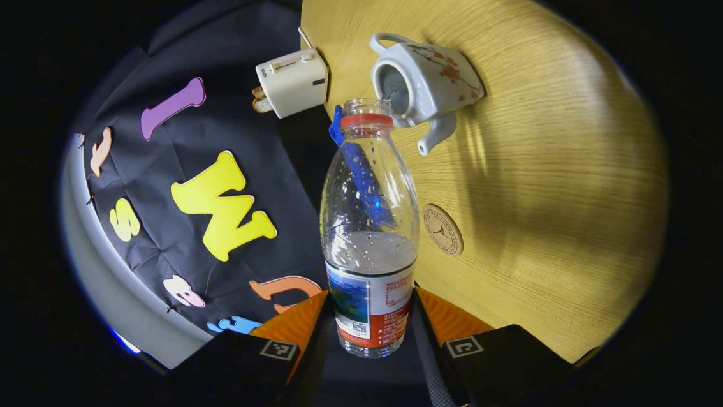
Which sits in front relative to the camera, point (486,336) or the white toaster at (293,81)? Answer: The nearer one is point (486,336).
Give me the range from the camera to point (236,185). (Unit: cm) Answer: 60.0 cm or so.
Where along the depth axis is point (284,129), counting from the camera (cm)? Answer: Close to 60.6 cm.
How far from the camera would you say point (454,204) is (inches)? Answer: 9.3 in, roughly.
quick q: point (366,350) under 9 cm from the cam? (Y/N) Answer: N
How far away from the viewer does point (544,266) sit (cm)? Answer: I'd estimate 12.1 cm.
